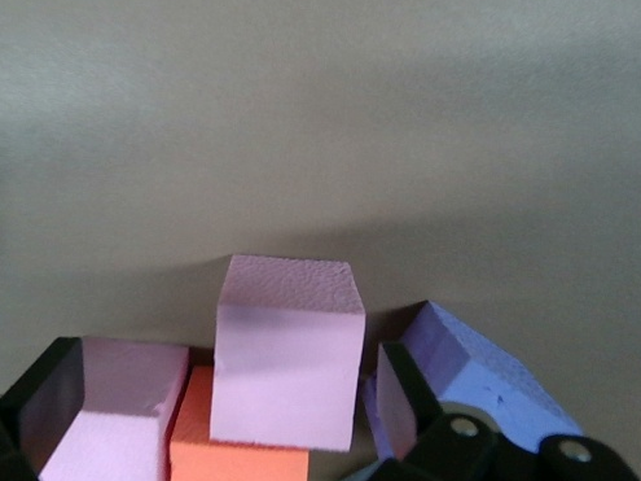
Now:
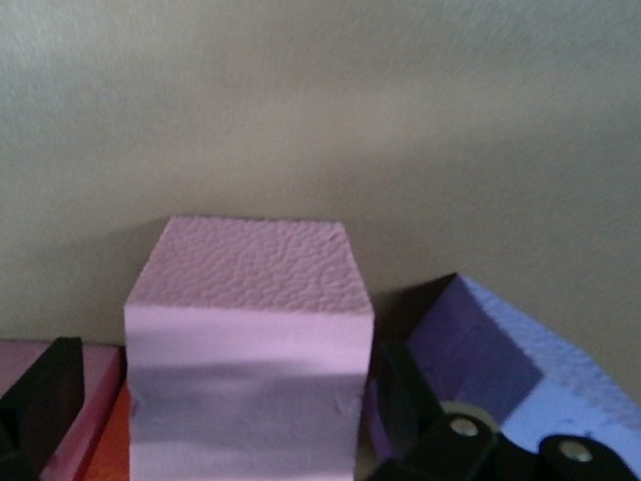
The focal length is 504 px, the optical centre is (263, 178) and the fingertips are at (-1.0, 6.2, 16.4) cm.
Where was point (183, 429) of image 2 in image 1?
[246, 388]
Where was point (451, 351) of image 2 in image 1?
[421, 351]
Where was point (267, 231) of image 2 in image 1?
[298, 266]
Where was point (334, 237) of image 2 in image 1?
[343, 271]
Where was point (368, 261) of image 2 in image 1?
[366, 290]
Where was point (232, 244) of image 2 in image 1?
[276, 273]
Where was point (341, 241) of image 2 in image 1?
[347, 274]
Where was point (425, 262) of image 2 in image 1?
[405, 292]
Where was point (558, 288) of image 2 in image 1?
[499, 313]
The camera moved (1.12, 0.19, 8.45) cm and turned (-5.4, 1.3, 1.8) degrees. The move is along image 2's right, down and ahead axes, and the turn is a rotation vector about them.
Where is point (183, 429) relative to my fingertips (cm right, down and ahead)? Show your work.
In image 1: (246, 388)
Lens distortion: small
Corrected for the turn = (246, 388) rotated by (5.4, -1.3, -1.8) degrees = (241, 335)
Disparity in y = 335 - 429 = -94 px
Pixels from centre = 335 - 178 = 157 px
Depth = (focal length * move down - pixels from centre * move ahead) / disparity = (504 * 0.19 - 157 * 8.45) / (-94) = (95.76 - 1326.65) / (-94) = -1230.89 / (-94) = 13.1 cm
Right of the camera = (x - centre x) * depth / focal length = (183 - 263) * 13.1 / 504 = -2.1 cm
Down from the camera = (y - centre y) * depth / focal length = (429 - 178) * 13.1 / 504 = 6.5 cm
Offset = (right, down, depth) - fingertips = (-2.1, 6.5, 13.1) - (-1.0, 6.2, 16.4) = (-1.1, 0.3, -3.3) cm
Between the fingers? maybe
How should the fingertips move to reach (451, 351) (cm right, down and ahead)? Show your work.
In image 1: (421, 351)
Lens distortion: small
Corrected for the turn = (421, 351) rotated by (5.4, -1.3, -1.8) degrees = (409, 294)
Disparity in y = 294 - 351 = -57 px
Pixels from centre = 294 - 178 = 116 px
Depth = (focal length * move down - pixels from centre * move ahead) / disparity = (504 * 0.19 - 116 * 8.45) / (-57) = (95.76 - 980.2) / (-57) = -884.44 / (-57) = 15.5 cm
Right of the camera = (x - centre x) * depth / focal length = (451 - 263) * 15.5 / 504 = 5.8 cm
Down from the camera = (y - centre y) * depth / focal length = (351 - 178) * 15.5 / 504 = 5.3 cm
Offset = (right, down, depth) - fingertips = (5.8, 5.3, 15.5) - (-1.0, 6.2, 16.4) = (6.8, -0.9, -0.9) cm
Between the fingers? no
